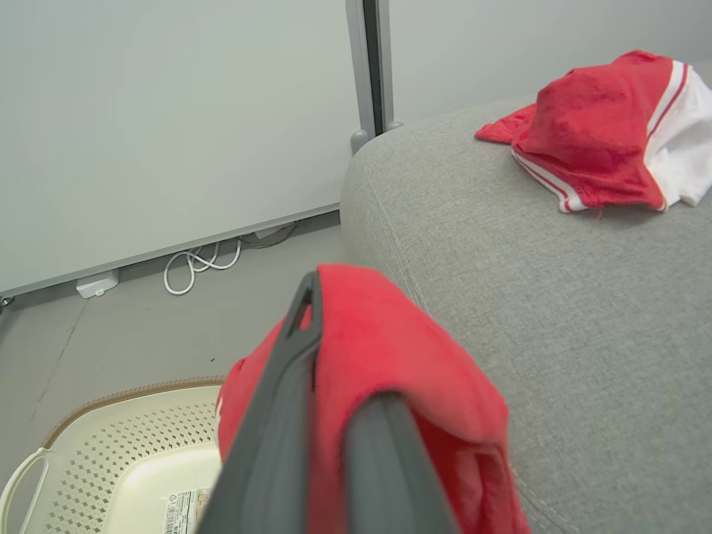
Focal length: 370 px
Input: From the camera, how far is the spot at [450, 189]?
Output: Approximately 35.5 cm.
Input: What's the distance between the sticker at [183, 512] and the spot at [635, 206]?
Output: Approximately 63.3 cm.
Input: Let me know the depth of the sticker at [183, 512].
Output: Approximately 48.3 cm.
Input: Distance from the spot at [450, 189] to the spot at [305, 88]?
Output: Approximately 46.8 cm.
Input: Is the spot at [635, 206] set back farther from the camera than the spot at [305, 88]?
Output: No.
